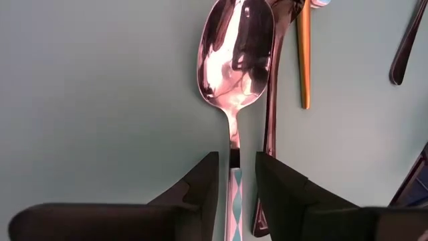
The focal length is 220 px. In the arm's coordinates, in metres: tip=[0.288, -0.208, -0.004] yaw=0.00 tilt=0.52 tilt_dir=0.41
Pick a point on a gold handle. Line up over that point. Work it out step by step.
Gold handle: at (304, 60)
Going straight down, the gripper lands at: (235, 160)
Gap right in the picture ≈ 0.040 m
Gap up in the picture ≈ 0.051 m
Picture right, in the arm's axes = (cos(yaw), sin(yaw)) = (cos(0.00), sin(0.00)) = (1.000, 0.000)
Picture up, in the arm's axes = (-sin(yaw), cos(yaw)) = (0.000, 1.000)
Move = gap right · picture right + gap up · picture up = 0.040 · (1.000, 0.000) + 0.051 · (0.000, 1.000) = (0.040, 0.051) m
Goal = tip + move = (0.288, -0.208) + (0.040, 0.051) = (0.328, -0.157) m
Length of the move = √(0.040² + 0.051²) = 0.065 m
Already lined up (within 0.02 m)? 0.065 ≥ 0.02, so no
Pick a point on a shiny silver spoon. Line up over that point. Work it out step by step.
Shiny silver spoon: at (233, 60)
Going straight down, the gripper lands at: (235, 160)
Gap right in the picture ≈ -0.007 m
Gap up in the picture ≈ 0.048 m
Picture right, in the arm's axes = (cos(yaw), sin(yaw)) = (cos(0.00), sin(0.00)) = (1.000, 0.000)
Picture up, in the arm's axes = (-sin(yaw), cos(yaw)) = (0.000, 1.000)
Move = gap right · picture right + gap up · picture up = -0.007 · (1.000, 0.000) + 0.048 · (0.000, 1.000) = (-0.007, 0.048) m
Goal = tip + move = (0.288, -0.208) + (-0.007, 0.048) = (0.281, -0.160) m
Length of the move = √((-0.007)² + 0.048²) = 0.049 m
Already lined up (within 0.02 m)? 0.049 ≥ 0.02, so no
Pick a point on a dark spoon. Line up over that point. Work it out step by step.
Dark spoon: at (271, 106)
Going straight down, the gripper lands at: (235, 160)
Gap right in the picture ≈ 0.017 m
Gap up in the picture ≈ 0.027 m
Picture right, in the arm's axes = (cos(yaw), sin(yaw)) = (cos(0.00), sin(0.00)) = (1.000, 0.000)
Picture up, in the arm's axes = (-sin(yaw), cos(yaw)) = (0.000, 1.000)
Move = gap right · picture right + gap up · picture up = 0.017 · (1.000, 0.000) + 0.027 · (0.000, 1.000) = (0.017, 0.027) m
Goal = tip + move = (0.288, -0.208) + (0.017, 0.027) = (0.305, -0.181) m
Length of the move = √(0.017² + 0.027²) = 0.032 m
Already lined up (within 0.02 m)? 0.032 ≥ 0.02, so no
